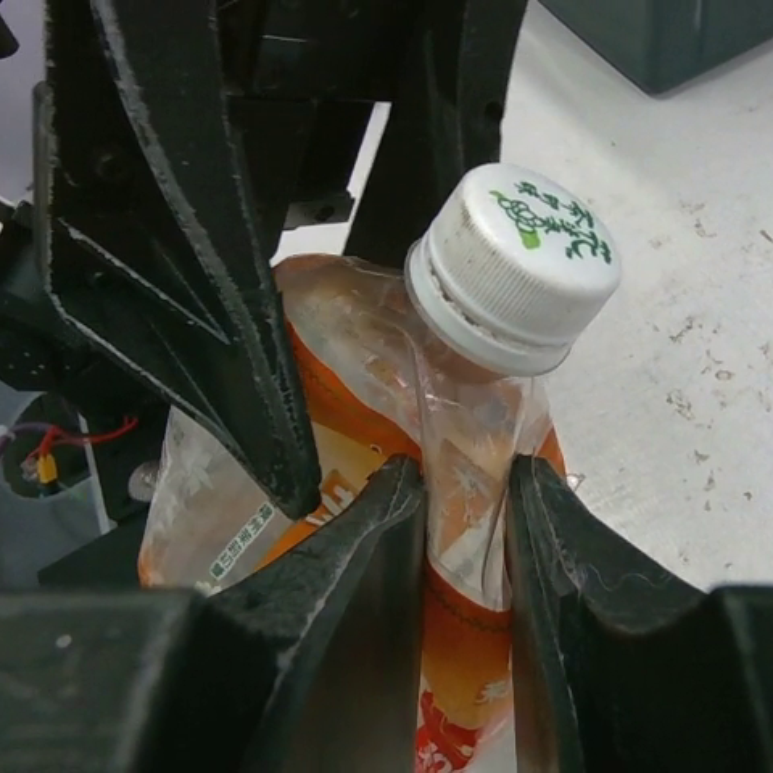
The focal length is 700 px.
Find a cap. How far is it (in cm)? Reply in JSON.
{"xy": [522, 256], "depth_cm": 10.0}
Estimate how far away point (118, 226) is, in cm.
14.6
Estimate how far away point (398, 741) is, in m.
0.107
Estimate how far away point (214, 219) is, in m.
0.125
